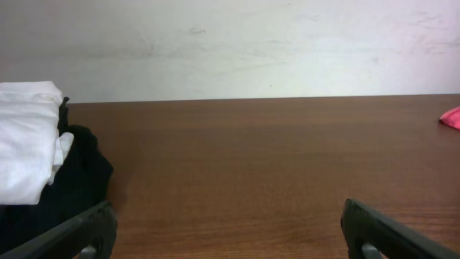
What's the sideways correction so the jaws line up with the white shirt at (29, 147)? Reply in plain English.
Answer:
Around 231 millimeters to the left.
If we only count the gripper's forward direction, how far is the white shirt at (29, 147) from the fingertips? Reply in plain English.
Answer:
Approximately 157 millimeters.
